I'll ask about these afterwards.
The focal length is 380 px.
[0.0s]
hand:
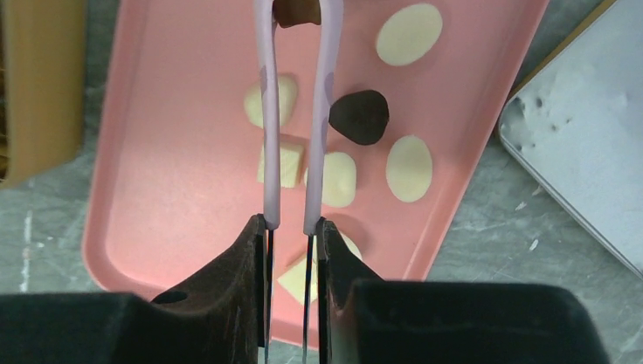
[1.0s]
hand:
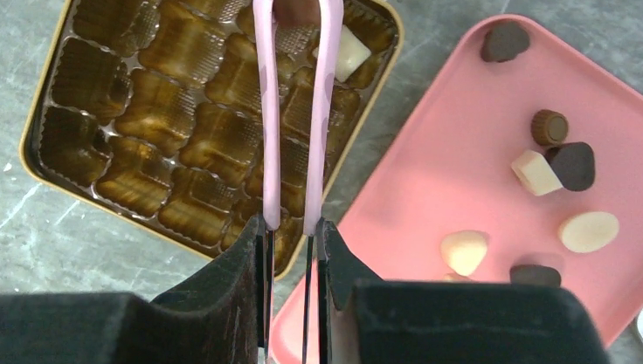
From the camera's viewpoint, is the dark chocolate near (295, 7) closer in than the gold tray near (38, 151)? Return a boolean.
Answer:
true
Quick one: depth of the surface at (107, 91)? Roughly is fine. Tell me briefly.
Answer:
Estimated at 261 millimeters.
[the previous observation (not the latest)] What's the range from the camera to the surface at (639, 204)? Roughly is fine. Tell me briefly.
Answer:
Around 253 millimeters.
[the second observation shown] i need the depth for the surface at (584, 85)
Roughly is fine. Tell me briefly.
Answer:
I'd say 263 millimeters.
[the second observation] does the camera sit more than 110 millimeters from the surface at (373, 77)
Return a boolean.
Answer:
true
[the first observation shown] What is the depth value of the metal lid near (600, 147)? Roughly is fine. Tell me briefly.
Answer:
It's 242 millimeters away.
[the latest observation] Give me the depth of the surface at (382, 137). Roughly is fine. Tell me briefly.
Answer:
It's roughly 275 millimeters from the lens.
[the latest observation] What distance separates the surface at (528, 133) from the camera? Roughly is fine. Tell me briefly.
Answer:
270 millimeters, roughly.
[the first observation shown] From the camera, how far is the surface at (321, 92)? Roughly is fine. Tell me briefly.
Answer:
136 millimeters from the camera.
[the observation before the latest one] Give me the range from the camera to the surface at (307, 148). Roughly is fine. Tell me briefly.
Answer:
The camera is 234 millimeters from the surface at (307, 148).
